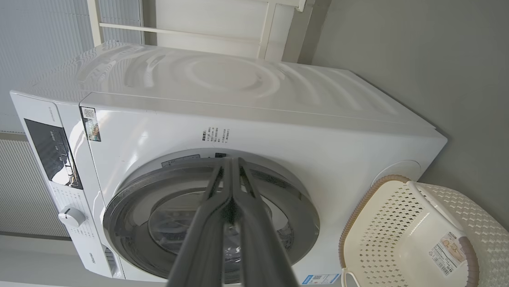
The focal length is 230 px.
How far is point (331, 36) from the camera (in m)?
0.929
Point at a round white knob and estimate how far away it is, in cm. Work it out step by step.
Pixel: (70, 216)
Edge pixels: (63, 208), (80, 225)
Size in pixels = √((80 - 63)² + (225 - 208)²) = 24 px
Real size ≈ 5.6 cm
Depth = focal length × real size / size in pixels = 230 × 5.6 / 24 = 53.7 cm
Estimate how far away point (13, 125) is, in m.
1.394
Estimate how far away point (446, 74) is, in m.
0.454
